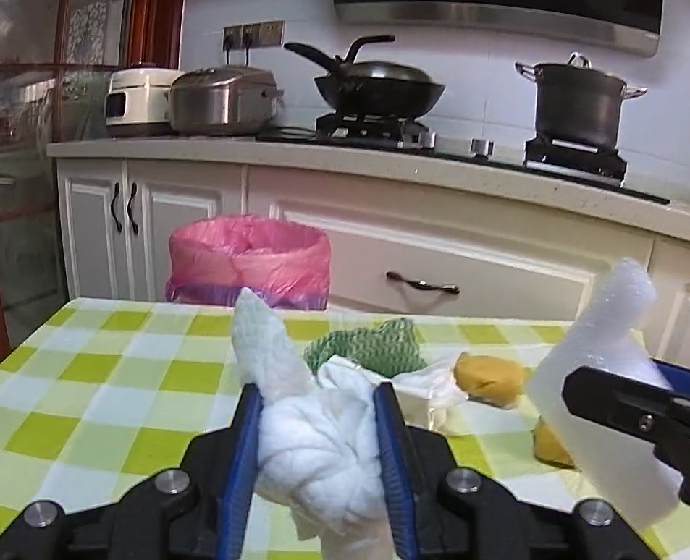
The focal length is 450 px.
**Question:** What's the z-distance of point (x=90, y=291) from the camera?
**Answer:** 120.1 centimetres

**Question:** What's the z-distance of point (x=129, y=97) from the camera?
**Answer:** 116.7 centimetres

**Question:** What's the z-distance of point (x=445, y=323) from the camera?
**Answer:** 57.9 centimetres

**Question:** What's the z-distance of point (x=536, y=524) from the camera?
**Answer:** 6.9 centimetres

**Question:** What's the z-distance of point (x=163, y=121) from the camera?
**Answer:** 123.3 centimetres

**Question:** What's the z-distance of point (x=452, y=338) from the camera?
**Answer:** 53.5 centimetres

